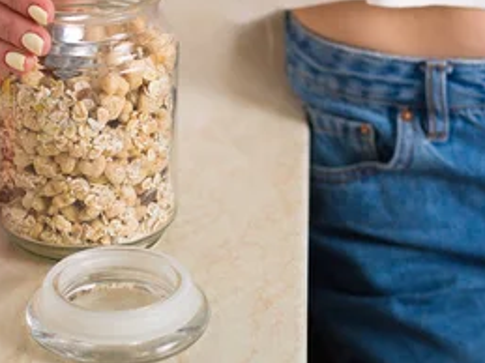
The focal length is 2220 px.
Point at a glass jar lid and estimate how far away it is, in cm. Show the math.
Location: (117, 307)
Edge pixels: (27, 309), (206, 305)
Size in the image = √((206 - 27)² + (309 - 305)²) = 179 px
Real size ≈ 9.2 cm
Depth = focal length · real size / size in the image = 2220 · 9.2 / 179 = 114.1 cm
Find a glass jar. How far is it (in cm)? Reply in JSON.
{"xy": [88, 116], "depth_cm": 117.5}
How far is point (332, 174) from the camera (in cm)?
140.9
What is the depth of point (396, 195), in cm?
139.4
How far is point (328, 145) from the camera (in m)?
1.405
